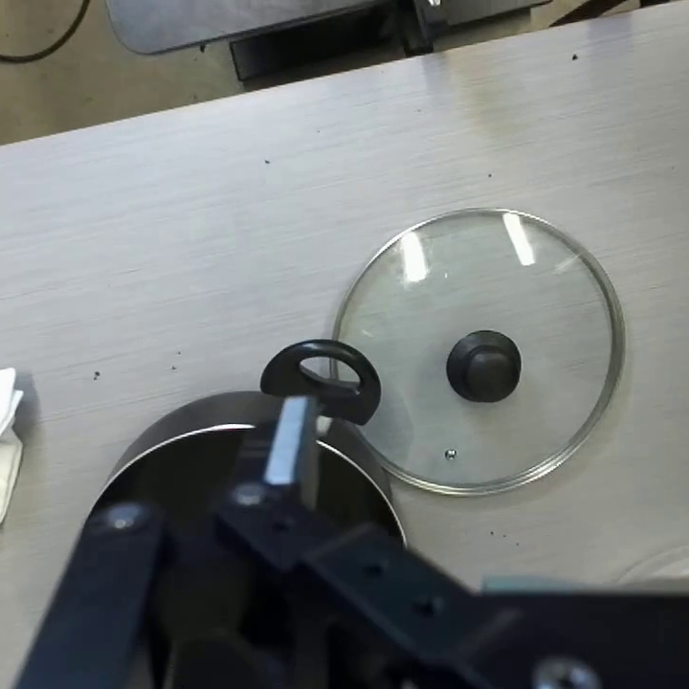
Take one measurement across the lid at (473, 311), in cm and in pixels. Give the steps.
Actual size ~ 24.9 cm
Edges: (443, 215), (527, 483)
Size in the image = sqrt((527 - 443)**2 + (483 - 215)**2) = 281 px
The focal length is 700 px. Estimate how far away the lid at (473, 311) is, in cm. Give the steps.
Depth = focal length * actual size / size in the image = 700 * 24.9 / 281 = 62.0 cm
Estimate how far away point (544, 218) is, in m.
0.57
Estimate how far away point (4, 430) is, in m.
0.53
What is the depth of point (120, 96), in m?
1.32
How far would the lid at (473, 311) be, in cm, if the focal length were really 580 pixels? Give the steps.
Depth = focal length * actual size / size in the image = 580 * 24.9 / 281 = 51.4 cm
